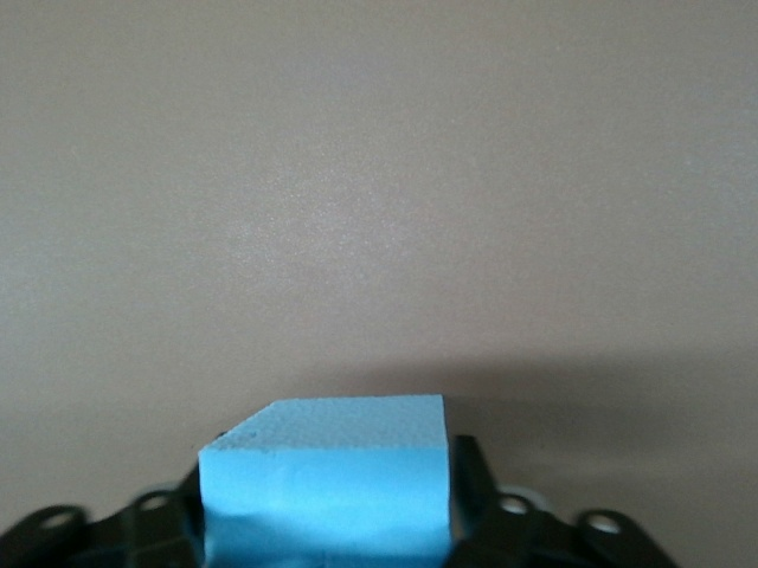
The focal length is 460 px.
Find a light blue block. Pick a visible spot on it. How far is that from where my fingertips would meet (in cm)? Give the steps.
Where the fingertips would meet: pixel (351, 452), depth ≈ 16.4 cm
Light blue block: pixel (320, 482), depth ≈ 10.0 cm
Ahead = object depth − fingertip depth = 10.0 − 16.4 = -6.4 cm
Right of the fingertips ≈ -0.3 cm
Down from the fingertips ≈ -1.6 cm
Straight-line distance = √(ahead² + right² + down²) = √((-6.4)² + (-0.3)² + (-1.6)²) = 6.6 cm
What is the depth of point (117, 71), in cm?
18.4
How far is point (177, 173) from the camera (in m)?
0.179
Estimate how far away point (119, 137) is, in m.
0.182
